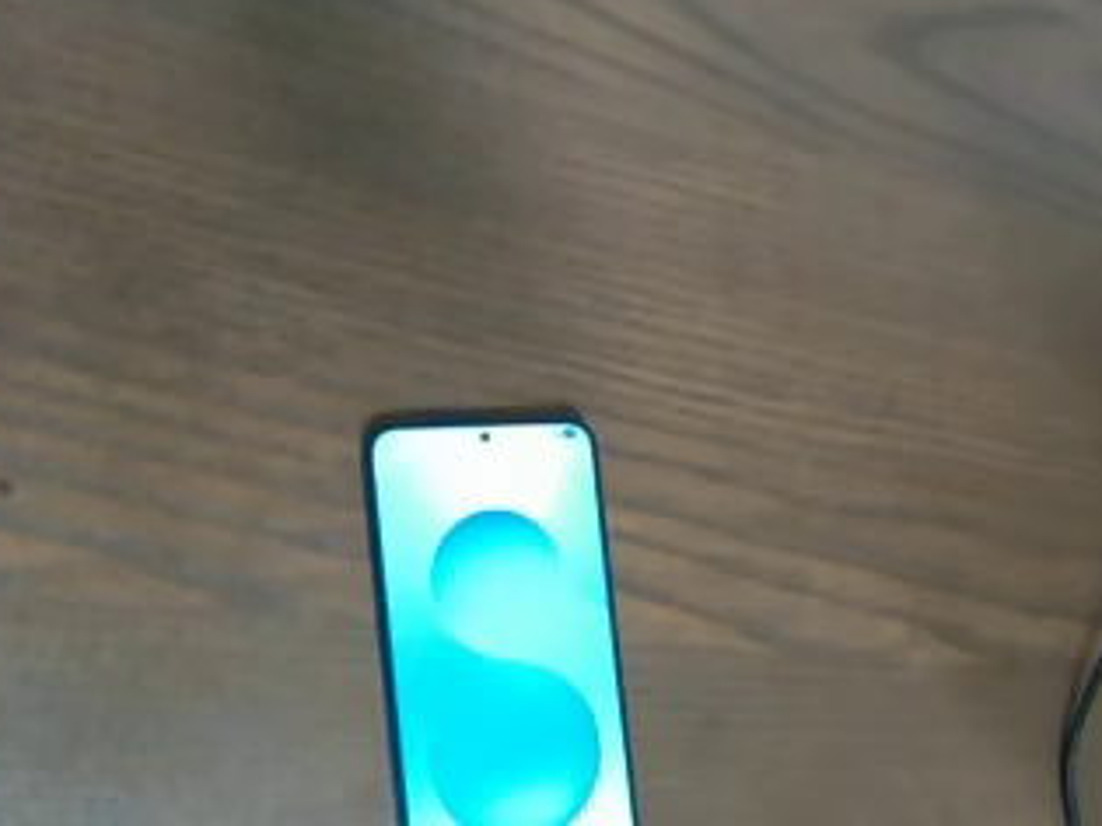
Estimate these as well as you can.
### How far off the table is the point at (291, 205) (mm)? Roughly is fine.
Its height is 0 millimeters.

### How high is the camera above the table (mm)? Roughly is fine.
The camera is at 336 millimeters.

